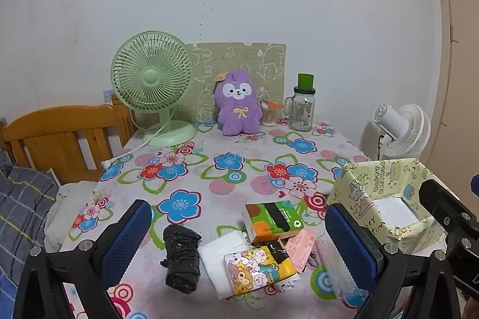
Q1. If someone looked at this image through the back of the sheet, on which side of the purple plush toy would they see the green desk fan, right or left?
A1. Right.

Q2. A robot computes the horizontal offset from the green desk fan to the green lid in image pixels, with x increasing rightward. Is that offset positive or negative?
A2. Positive.

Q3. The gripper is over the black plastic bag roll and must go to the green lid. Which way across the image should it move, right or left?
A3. Right.

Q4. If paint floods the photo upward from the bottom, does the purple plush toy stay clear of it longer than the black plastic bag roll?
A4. Yes.

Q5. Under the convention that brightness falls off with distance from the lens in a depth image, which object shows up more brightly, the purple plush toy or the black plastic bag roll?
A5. The black plastic bag roll.

